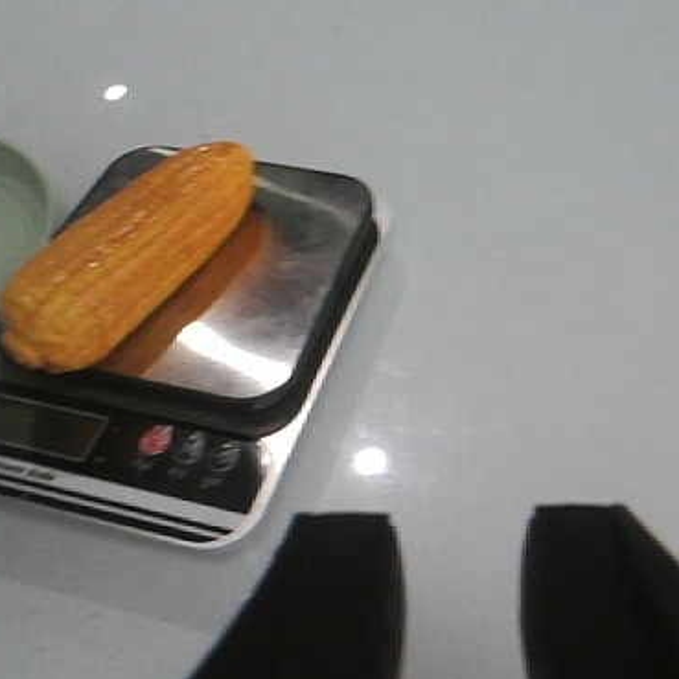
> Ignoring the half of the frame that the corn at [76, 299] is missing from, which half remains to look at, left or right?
left
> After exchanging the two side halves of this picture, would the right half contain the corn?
yes
